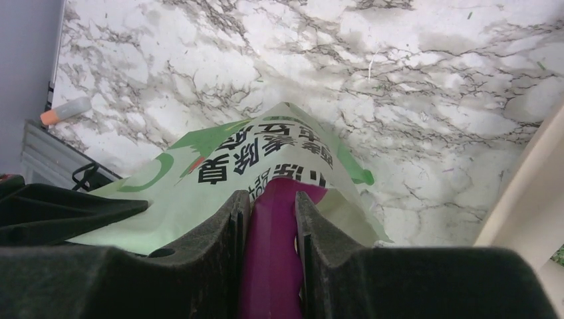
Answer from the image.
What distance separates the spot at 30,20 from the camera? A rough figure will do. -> 51 centimeters
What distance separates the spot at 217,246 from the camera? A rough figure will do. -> 8 centimeters
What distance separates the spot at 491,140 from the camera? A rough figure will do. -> 30 centimeters
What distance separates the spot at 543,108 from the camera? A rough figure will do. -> 28 centimeters
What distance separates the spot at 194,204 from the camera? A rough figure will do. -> 17 centimeters
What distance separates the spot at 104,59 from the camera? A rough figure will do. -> 48 centimeters
